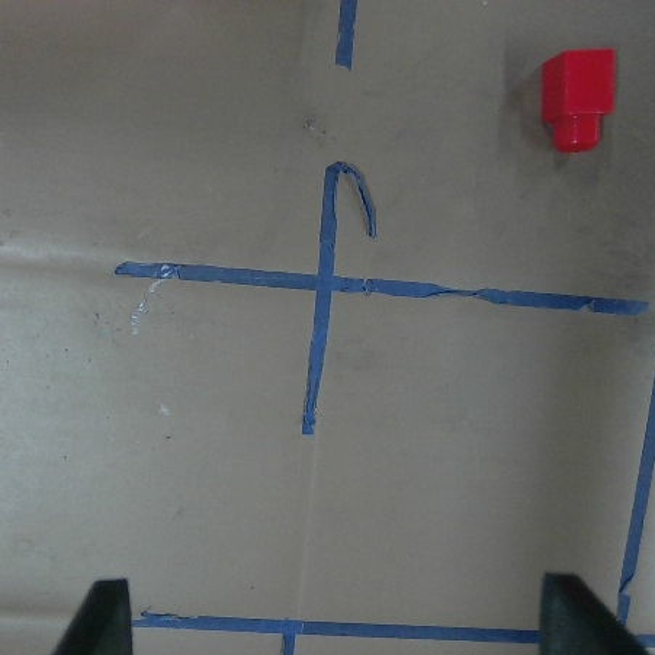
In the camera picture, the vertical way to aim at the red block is up.
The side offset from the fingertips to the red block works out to 6.4 inches to the right.
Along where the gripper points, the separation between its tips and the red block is 10.3 inches.
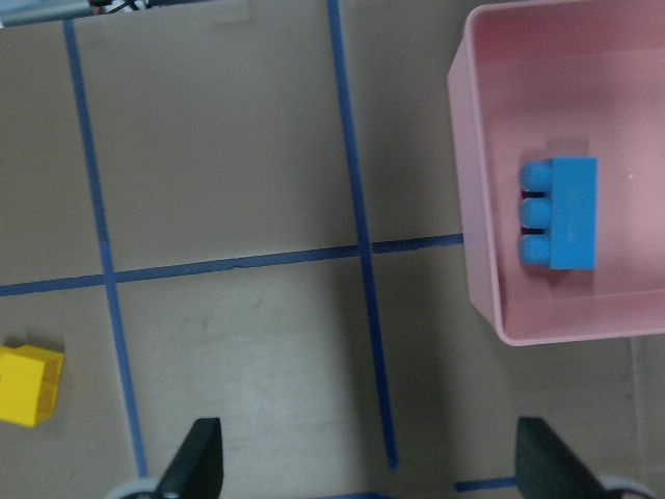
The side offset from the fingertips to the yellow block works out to 11.7 inches to the left.
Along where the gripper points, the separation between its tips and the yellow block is 10.8 inches.
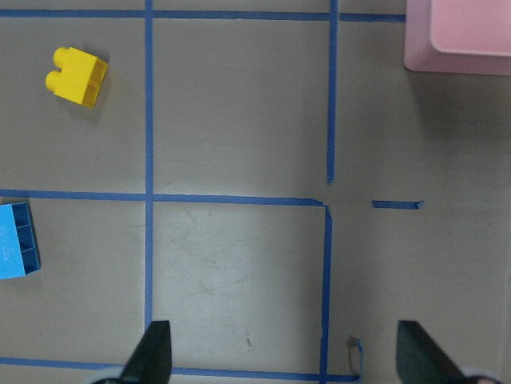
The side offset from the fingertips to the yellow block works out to 9.4 inches to the left.
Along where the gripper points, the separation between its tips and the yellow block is 12.5 inches.
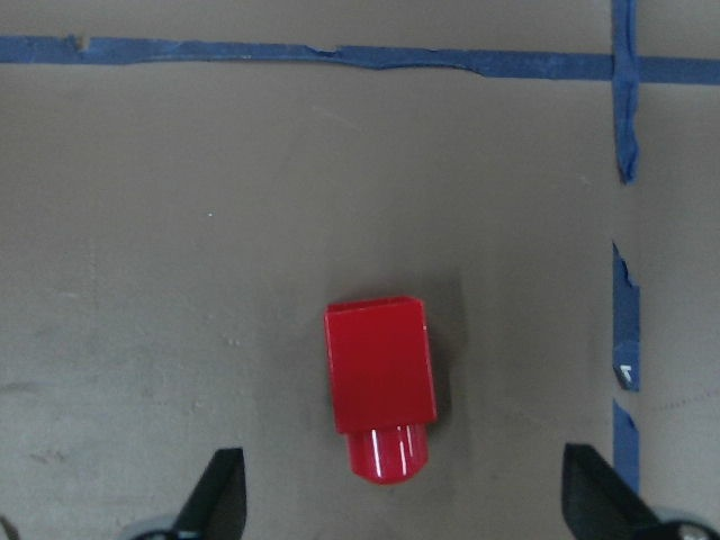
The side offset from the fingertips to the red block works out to 0.3 inches to the left.
